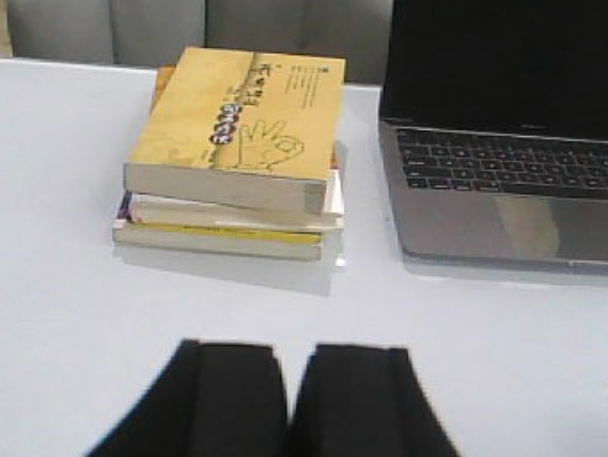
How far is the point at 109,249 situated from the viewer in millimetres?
634

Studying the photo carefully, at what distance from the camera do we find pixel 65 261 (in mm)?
618

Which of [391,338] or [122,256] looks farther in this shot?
[122,256]

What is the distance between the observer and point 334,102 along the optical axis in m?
0.71

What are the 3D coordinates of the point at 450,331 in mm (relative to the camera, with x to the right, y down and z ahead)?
(99, 70, 597)

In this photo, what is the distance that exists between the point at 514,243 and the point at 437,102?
19.4 cm

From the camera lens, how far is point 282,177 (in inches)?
24.09

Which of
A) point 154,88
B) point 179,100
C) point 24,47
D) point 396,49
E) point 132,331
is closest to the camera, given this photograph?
point 132,331

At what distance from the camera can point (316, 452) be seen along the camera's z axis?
0.298 ft

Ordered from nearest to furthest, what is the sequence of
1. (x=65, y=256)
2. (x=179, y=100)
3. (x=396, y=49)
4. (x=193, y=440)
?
(x=193, y=440), (x=65, y=256), (x=179, y=100), (x=396, y=49)

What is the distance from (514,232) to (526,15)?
220mm

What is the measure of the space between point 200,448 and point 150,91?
0.78 metres

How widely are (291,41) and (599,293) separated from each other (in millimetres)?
624

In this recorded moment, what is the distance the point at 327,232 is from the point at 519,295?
15.0 centimetres

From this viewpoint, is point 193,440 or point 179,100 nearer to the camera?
point 193,440

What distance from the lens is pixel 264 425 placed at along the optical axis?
0.319 ft

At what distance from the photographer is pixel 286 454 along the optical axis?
94 mm

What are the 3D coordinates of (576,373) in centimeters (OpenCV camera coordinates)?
(17.7, 9.4, 57.4)

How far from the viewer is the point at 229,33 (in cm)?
114.8

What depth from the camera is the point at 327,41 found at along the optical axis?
1115mm

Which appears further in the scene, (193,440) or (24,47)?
(24,47)

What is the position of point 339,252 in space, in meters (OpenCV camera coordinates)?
(0.027, 0.018, 0.660)

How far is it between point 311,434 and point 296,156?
0.54 m
